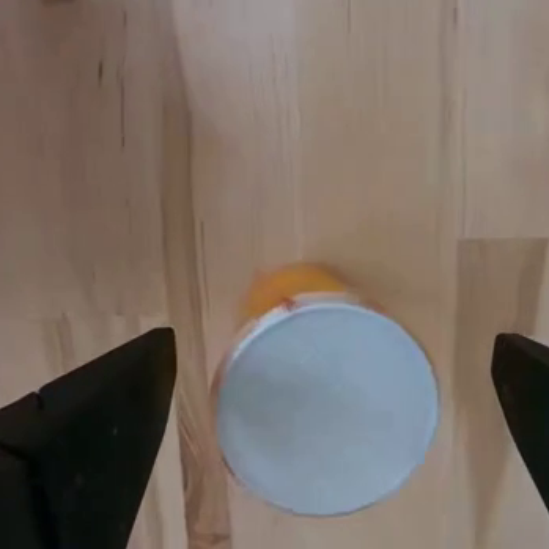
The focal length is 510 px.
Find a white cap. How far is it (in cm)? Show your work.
Pixel: (326, 406)
Opposite edges: (236, 335), (408, 476)
Size in the image = √((408 - 236)² + (476 - 335)²) = 222 px
Actual size ≈ 4.6 cm
Depth = focal length · actual size / size in the image = 510 · 4.6 / 222 = 10.6 cm
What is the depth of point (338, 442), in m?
0.10
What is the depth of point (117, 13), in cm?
14.8
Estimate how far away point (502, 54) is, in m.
0.16
